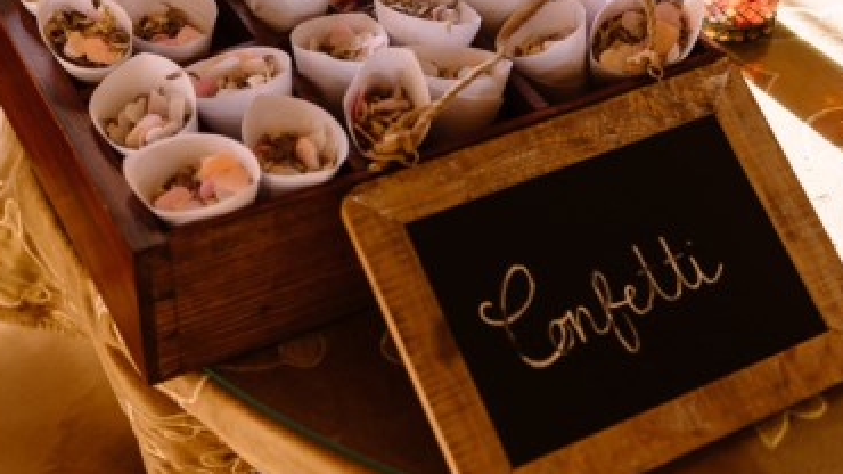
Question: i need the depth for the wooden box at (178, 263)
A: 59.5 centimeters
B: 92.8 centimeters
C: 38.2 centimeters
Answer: B

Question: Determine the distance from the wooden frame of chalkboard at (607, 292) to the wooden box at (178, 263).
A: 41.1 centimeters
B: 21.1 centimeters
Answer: B

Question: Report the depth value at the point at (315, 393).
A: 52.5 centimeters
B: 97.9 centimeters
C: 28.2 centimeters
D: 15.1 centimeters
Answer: B

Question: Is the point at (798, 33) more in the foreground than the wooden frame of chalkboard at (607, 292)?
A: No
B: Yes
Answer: A

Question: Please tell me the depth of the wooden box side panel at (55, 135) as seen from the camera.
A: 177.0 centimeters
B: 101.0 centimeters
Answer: B

